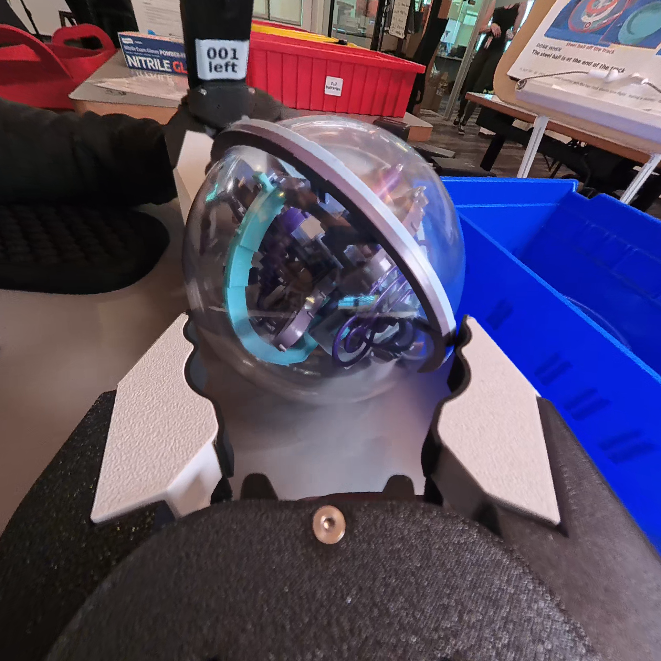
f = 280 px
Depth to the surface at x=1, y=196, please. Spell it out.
Twenty-eight centimetres.
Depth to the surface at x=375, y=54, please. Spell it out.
Seventy-eight centimetres.
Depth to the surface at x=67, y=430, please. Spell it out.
Seventeen centimetres.
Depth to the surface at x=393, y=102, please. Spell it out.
Sixty-nine centimetres.
